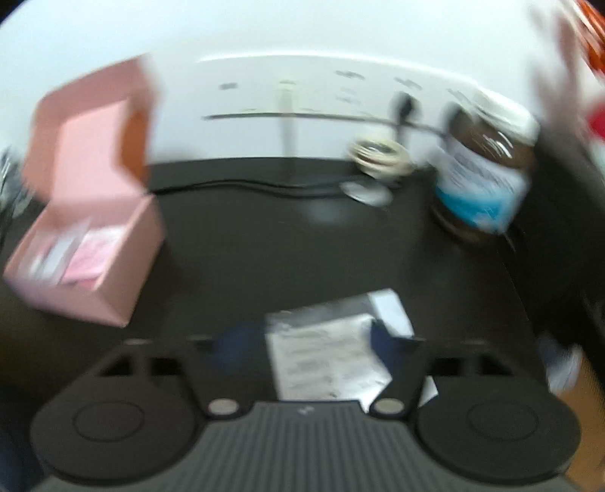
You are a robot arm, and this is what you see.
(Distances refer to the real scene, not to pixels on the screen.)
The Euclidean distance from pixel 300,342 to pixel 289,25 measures thirty-eight centimetres.
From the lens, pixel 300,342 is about twenty-one centimetres away.
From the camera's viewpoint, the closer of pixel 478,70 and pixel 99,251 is pixel 99,251.
